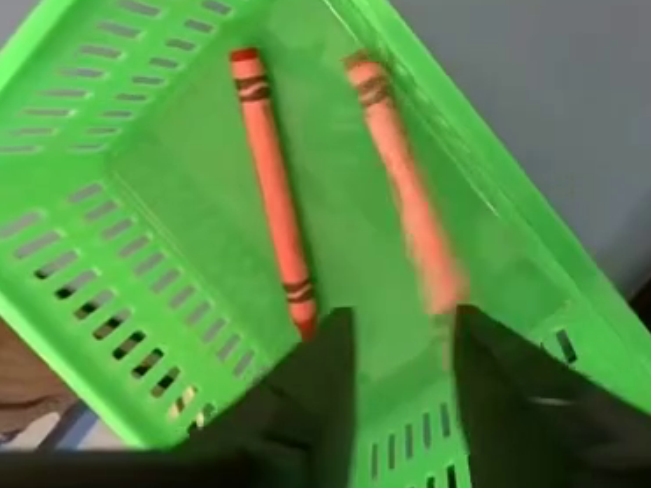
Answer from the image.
> In this picture, how far from the camera is point (479, 346) in inches?
3.6
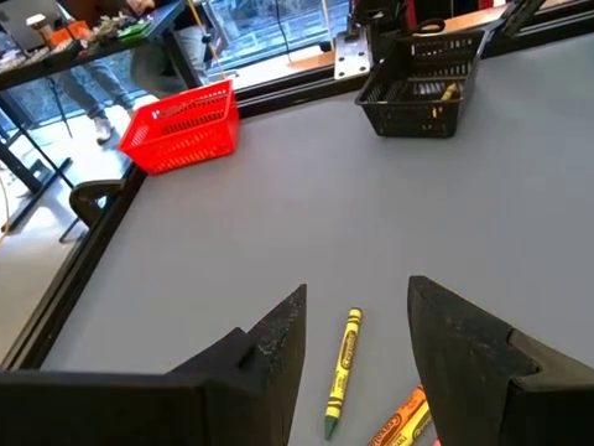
> In this picture, how far from the camera is point (300, 366) in inches?
3.6
